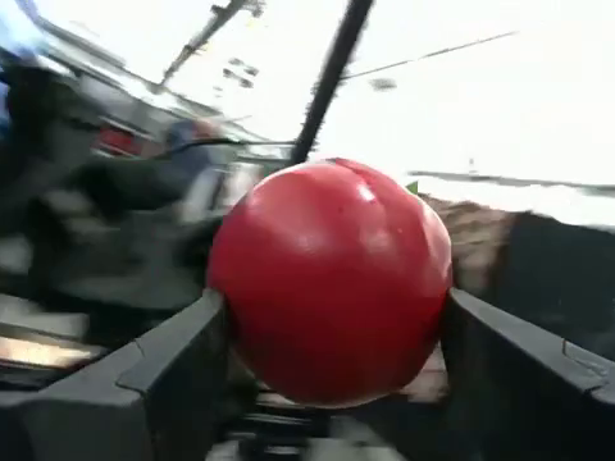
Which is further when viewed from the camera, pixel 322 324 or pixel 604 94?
pixel 604 94

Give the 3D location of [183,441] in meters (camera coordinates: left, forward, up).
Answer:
(0.022, 0.073, -0.038)

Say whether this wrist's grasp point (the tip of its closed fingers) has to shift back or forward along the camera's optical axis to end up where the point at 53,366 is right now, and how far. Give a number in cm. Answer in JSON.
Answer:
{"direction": "forward", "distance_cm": 47.9}

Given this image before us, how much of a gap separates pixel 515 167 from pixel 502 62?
77.7 cm

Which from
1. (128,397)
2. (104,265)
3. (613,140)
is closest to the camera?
(128,397)

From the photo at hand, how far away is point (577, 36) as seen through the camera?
2.603 metres

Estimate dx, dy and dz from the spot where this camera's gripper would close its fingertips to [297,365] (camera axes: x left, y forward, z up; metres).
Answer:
(0.010, -0.010, -0.012)

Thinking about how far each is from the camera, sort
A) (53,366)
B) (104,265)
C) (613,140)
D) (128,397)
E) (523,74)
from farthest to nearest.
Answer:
(523,74) → (613,140) → (53,366) → (104,265) → (128,397)

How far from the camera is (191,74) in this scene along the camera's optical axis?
3663 millimetres

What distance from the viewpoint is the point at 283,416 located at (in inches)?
28.86

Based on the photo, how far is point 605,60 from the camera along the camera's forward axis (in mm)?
2488

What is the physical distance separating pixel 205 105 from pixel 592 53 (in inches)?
114.45

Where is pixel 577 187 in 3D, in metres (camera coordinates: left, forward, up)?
(-1.682, 2.612, 0.268)

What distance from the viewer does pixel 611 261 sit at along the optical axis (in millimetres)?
1264

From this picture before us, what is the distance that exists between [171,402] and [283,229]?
45 mm

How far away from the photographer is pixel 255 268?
99mm

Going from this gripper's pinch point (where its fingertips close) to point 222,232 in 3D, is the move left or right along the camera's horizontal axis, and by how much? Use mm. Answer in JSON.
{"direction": "left", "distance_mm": 30}

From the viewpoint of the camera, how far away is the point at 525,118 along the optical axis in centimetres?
290.1

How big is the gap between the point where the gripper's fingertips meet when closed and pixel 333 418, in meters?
0.737

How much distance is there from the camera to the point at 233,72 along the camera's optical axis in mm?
3709

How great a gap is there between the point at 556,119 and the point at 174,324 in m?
3.203

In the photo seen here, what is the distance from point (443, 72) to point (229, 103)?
1.862 metres

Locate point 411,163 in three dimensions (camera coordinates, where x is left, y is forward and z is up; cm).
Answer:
(-92.2, 370.6, 59.5)

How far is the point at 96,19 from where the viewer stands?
3.327 meters

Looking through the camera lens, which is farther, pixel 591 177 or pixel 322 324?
pixel 591 177

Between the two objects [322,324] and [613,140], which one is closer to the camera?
[322,324]

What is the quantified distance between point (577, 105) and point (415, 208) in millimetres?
3103
